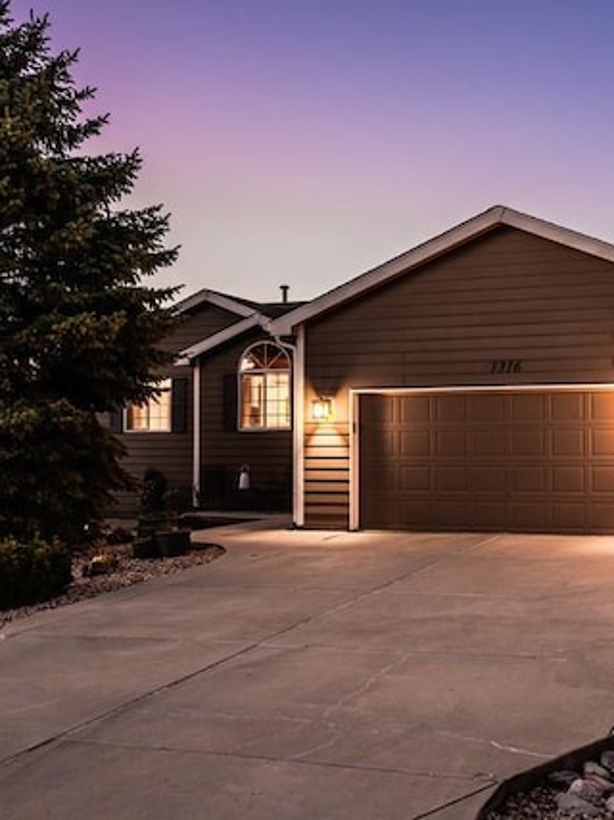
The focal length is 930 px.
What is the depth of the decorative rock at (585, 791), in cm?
368.9
